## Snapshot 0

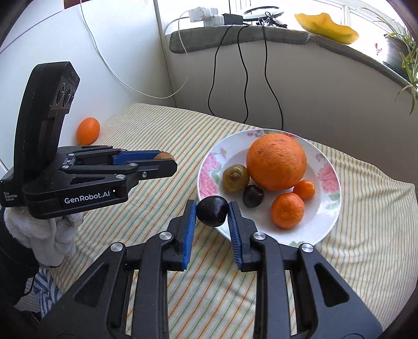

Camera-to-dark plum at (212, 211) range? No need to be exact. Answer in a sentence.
The dark plum at (212, 211) is at a depth of 10 cm.

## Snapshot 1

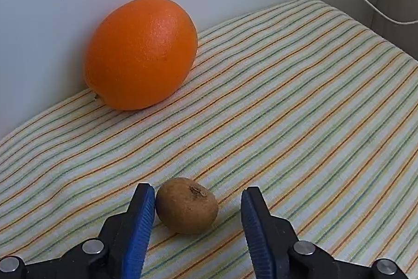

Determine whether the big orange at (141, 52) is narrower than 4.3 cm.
no

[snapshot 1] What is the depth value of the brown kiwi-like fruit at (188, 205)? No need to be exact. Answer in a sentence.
The scene depth at the brown kiwi-like fruit at (188, 205) is 11 cm.

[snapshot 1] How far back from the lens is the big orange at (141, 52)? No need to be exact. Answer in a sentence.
Seen from the camera, the big orange at (141, 52) lies at a depth of 15 cm.

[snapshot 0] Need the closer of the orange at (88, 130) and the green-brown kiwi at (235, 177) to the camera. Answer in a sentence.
Of the orange at (88, 130) and the green-brown kiwi at (235, 177), nearest the camera position is the green-brown kiwi.

